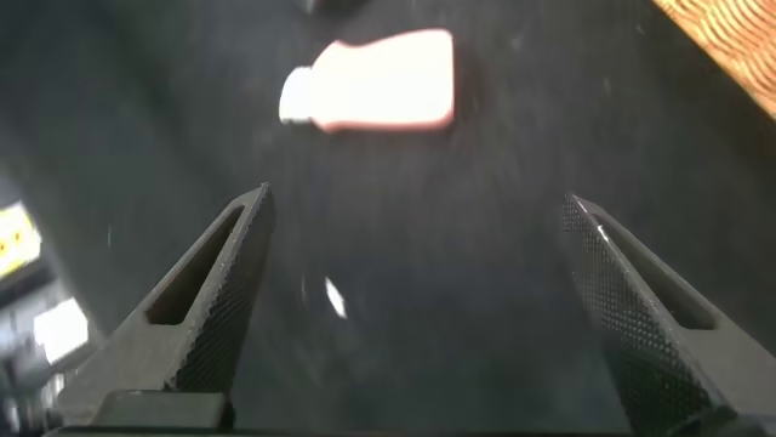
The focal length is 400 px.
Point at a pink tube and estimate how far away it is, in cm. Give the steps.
Location: (382, 95)
Edge pixels: (286, 80), (454, 80)
Size in pixels = 454 - 286 = 168 px
True size ≈ 11.4 cm
Depth = focal length * true size / size in pixels = 400 * 11.4 / 168 = 27.1 cm
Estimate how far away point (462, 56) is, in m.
0.260
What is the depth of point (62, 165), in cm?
33.4
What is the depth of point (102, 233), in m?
0.324
